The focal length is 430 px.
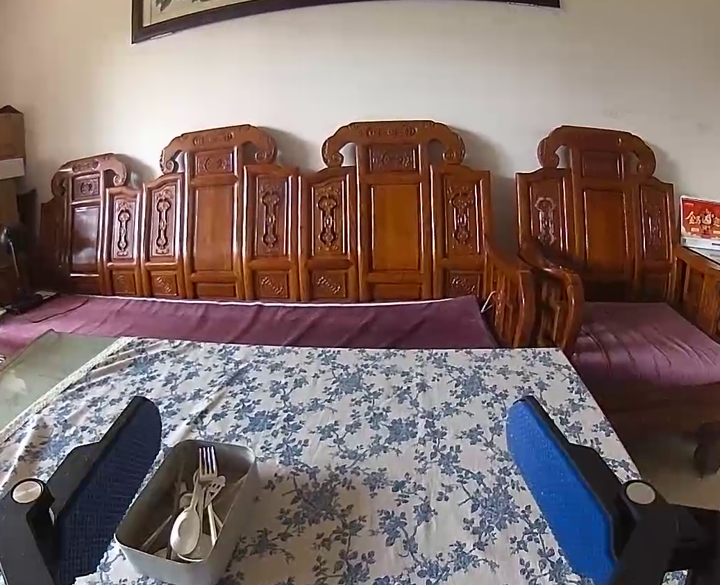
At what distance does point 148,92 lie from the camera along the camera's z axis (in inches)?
61.45

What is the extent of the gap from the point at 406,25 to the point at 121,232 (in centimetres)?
147.4

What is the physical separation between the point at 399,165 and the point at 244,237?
0.65 metres

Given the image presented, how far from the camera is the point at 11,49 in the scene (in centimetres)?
153.0

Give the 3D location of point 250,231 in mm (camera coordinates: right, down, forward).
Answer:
(-418, -235, 1588)

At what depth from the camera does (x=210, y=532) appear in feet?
1.39

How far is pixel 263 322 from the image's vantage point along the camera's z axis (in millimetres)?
1361

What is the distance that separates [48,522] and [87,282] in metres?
2.04

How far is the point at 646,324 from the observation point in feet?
3.80

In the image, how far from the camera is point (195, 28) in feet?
4.78

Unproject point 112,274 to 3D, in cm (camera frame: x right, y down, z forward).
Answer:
(-110.4, -7.8, 168.4)

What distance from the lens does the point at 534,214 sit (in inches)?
57.32

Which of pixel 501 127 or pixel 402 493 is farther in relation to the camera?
pixel 501 127

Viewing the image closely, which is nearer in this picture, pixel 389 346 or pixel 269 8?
pixel 389 346

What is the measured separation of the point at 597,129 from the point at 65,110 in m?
2.40

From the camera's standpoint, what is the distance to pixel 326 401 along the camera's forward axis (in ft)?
2.41

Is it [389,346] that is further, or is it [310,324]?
[310,324]

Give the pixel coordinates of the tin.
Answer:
[170, 554]
